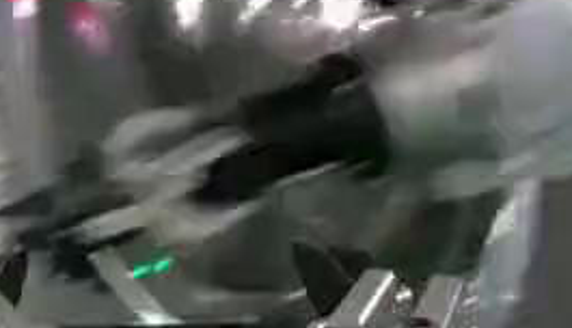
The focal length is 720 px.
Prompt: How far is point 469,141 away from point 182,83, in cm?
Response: 24 centimeters

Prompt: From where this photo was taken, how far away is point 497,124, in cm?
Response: 39 centimeters

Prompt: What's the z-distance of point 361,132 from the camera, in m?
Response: 0.37 meters

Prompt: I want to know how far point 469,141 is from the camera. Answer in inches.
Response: 15 inches

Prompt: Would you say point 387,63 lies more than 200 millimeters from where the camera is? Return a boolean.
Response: True

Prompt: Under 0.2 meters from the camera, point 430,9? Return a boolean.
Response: False

